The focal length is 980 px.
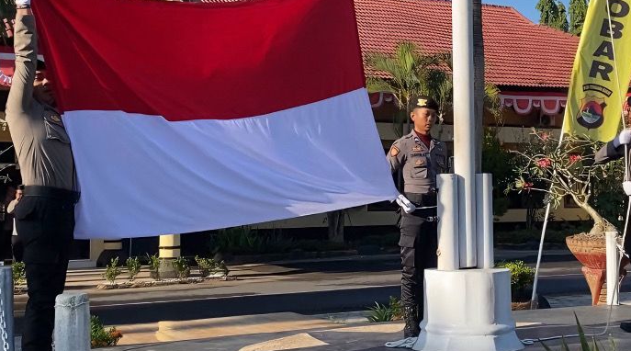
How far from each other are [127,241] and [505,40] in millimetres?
15418

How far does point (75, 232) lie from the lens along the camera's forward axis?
5199mm

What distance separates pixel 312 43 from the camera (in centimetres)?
645

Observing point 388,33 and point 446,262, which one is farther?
point 388,33

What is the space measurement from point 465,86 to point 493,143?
19.7 meters

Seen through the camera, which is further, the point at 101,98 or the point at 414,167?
the point at 414,167

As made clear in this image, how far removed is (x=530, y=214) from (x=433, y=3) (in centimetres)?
847

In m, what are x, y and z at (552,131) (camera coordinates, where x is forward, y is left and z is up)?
(26.92, -6.65, 1.22)

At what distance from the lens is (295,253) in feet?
80.9

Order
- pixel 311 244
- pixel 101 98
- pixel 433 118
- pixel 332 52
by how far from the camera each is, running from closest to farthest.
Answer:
pixel 101 98, pixel 332 52, pixel 433 118, pixel 311 244

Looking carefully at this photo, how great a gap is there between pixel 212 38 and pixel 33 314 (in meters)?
1.90

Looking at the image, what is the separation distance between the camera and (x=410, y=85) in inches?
925

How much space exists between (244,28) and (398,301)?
5267 millimetres

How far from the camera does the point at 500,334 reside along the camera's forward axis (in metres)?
6.88

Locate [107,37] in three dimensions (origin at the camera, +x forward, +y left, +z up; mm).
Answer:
(5652, 1176, 786)

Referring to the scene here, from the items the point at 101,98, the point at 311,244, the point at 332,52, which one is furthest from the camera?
the point at 311,244

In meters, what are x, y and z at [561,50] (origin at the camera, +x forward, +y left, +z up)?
(32.35, -8.33, 4.21)

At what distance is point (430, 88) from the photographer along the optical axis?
2363 cm

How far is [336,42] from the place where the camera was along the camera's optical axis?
21.5 ft

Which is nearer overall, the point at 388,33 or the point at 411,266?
the point at 411,266

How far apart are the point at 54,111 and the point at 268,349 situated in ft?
9.13

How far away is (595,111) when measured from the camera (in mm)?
7919

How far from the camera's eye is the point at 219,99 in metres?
5.94
